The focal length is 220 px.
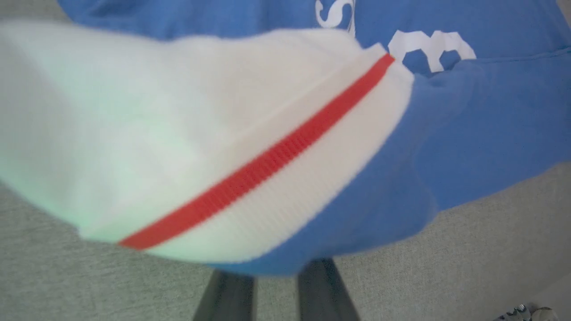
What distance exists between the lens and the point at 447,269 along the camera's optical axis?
15.3 cm

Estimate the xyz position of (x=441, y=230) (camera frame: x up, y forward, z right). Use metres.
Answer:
(-0.054, 0.152, 0.111)

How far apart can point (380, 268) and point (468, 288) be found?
84 mm

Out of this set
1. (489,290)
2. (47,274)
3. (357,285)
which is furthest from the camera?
(489,290)

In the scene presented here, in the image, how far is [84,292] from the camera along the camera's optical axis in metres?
0.097

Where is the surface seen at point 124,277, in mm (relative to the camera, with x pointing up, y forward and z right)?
(-60, 102, -77)

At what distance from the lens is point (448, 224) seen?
15.3 centimetres

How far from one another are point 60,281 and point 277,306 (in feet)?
0.352

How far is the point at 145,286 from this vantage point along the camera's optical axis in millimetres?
104

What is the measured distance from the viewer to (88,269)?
0.098 metres

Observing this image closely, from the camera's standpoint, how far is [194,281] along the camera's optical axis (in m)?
0.111

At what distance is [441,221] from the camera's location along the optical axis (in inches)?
5.99

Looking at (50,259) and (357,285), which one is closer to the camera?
(50,259)

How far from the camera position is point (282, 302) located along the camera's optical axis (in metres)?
0.124

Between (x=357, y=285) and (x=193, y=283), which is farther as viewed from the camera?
(x=357, y=285)

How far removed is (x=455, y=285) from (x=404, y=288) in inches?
1.82

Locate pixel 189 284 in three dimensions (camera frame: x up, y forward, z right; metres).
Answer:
(-0.066, 0.110, -0.048)

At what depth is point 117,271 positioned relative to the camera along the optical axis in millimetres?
101

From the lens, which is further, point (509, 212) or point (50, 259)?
point (509, 212)

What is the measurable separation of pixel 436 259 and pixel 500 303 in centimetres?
9.2

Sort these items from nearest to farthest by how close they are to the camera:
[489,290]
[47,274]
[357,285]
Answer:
[47,274] < [357,285] < [489,290]

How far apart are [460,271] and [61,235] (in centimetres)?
24.5

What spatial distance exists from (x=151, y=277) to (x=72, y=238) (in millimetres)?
40
